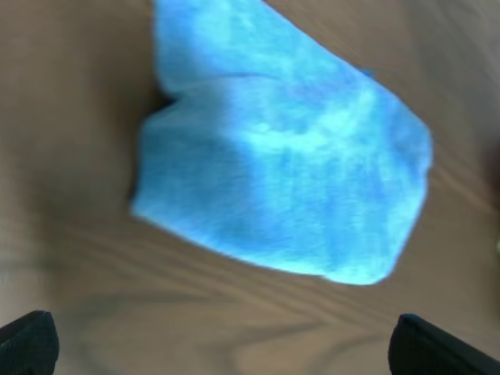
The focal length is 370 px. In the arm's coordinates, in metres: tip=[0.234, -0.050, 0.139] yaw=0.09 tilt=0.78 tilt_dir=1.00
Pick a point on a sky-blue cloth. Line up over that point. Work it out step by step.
Sky-blue cloth: pixel (286, 155)
Where the gripper would land: (88, 284)
Error right in the image ≈ 0.153 m
Error up in the image ≈ 0.102 m
Image right, in the arm's axes = (cos(yaw), sin(yaw)) = (cos(0.09), sin(0.09)) = (0.996, 0.090)
Image up, in the arm's axes = (-sin(yaw), cos(yaw)) = (-0.090, 0.996)
Move = error right · image right + error up · image up = 0.153 · (0.996, 0.090) + 0.102 · (-0.090, 0.996) = (0.143, 0.115) m
Goal = tip + move = (0.234, -0.050) + (0.143, 0.115) = (0.377, 0.065) m
Distance to move = √(0.143² + 0.115²) = 0.184 m
Lined up before moving (within 0.02 m)? 0.184 ≥ 0.02, so no
